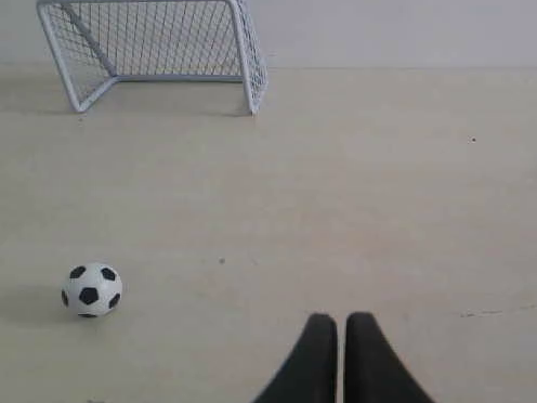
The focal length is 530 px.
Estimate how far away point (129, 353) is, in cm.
32.7
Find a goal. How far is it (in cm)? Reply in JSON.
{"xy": [153, 47], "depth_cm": 65.9}
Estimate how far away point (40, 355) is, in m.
0.328
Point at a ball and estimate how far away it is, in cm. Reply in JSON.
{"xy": [92, 289], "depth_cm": 33.1}
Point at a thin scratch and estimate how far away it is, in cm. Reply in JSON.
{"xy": [494, 312], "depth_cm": 34.3}
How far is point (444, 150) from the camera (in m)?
0.507
